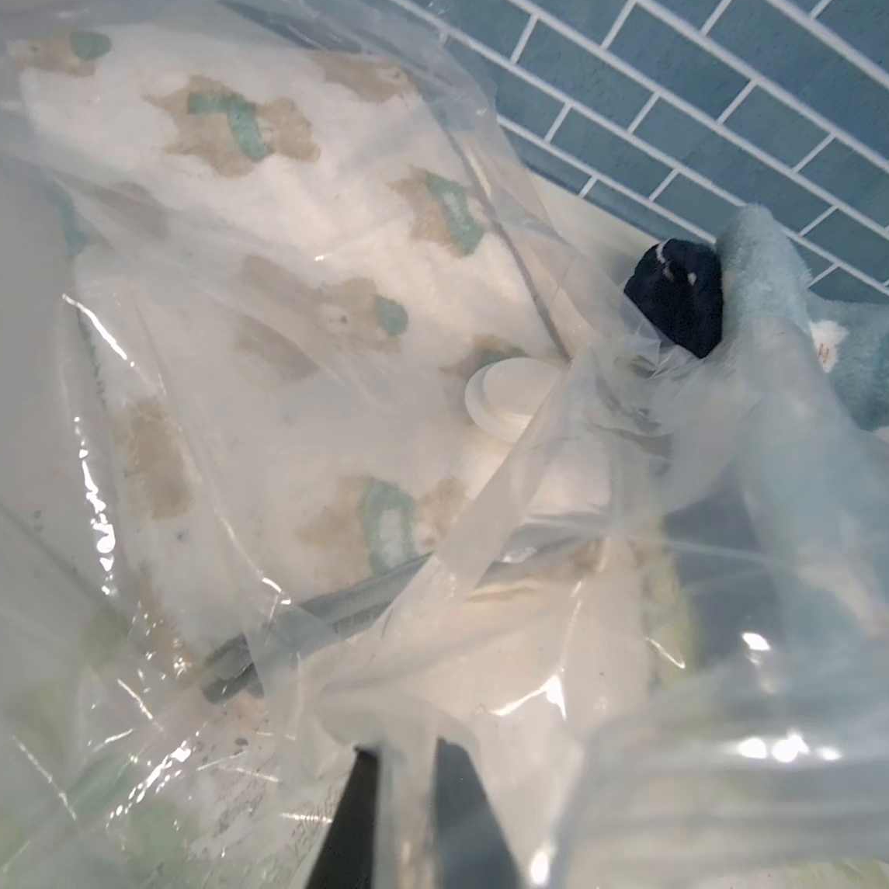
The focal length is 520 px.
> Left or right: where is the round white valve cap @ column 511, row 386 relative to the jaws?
Right.
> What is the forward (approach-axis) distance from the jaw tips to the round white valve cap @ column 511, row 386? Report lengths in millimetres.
191 mm.
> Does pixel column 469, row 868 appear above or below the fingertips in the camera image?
Below.
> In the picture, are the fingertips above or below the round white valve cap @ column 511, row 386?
Below.
